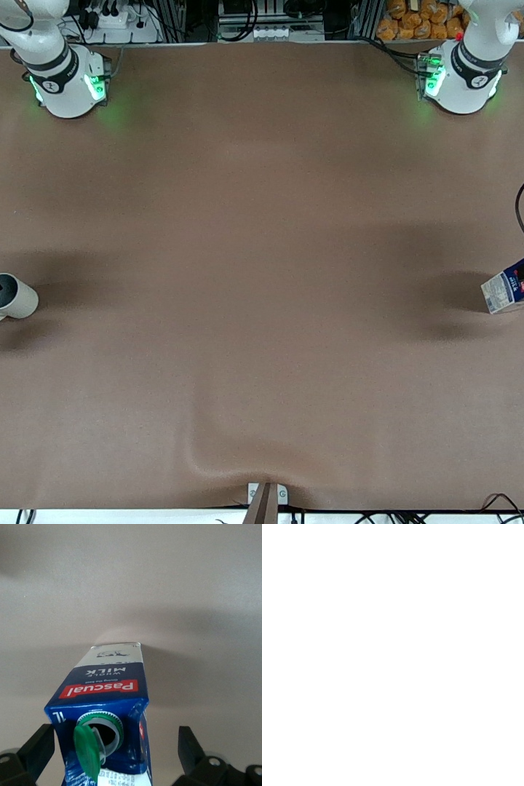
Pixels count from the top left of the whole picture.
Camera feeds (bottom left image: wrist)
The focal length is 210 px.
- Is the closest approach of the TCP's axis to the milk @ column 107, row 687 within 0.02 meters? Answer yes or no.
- No.
